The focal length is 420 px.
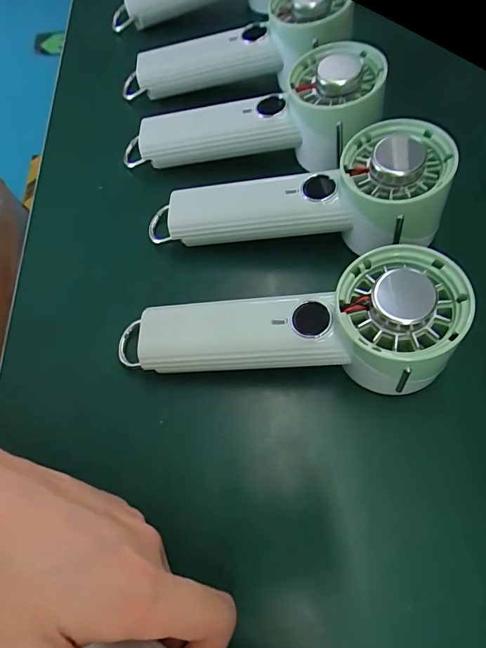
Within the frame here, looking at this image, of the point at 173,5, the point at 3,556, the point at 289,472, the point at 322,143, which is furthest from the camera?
the point at 173,5

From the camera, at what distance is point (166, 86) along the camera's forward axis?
0.351 meters

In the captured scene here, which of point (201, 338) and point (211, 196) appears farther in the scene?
point (211, 196)

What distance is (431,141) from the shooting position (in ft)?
0.802

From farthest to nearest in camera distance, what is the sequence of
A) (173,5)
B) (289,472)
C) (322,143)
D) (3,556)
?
1. (173,5)
2. (289,472)
3. (322,143)
4. (3,556)

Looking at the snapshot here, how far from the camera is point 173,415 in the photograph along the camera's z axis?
0.282 meters

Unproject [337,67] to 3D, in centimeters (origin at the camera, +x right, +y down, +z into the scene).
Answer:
(6.2, -16.9, 27.6)

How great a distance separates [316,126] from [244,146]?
2.21 inches

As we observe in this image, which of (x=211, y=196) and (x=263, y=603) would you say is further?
(x=263, y=603)

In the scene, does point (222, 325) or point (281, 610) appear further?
point (281, 610)

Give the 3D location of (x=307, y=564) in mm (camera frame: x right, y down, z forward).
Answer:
(55, 205, 359)

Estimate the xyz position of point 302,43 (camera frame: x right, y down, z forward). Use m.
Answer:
(0.042, -0.198, 0.297)

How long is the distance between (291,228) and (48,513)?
205mm

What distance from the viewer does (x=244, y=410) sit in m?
0.295

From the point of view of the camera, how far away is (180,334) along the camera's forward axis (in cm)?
24.5

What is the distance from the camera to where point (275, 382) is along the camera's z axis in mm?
279

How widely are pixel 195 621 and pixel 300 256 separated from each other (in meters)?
0.217

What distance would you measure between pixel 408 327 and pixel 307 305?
5.5 cm

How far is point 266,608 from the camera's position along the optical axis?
358 millimetres

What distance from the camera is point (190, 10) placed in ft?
1.274

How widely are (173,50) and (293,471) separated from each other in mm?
368

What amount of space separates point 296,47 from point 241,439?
0.291m

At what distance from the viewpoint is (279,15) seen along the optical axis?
0.310 metres
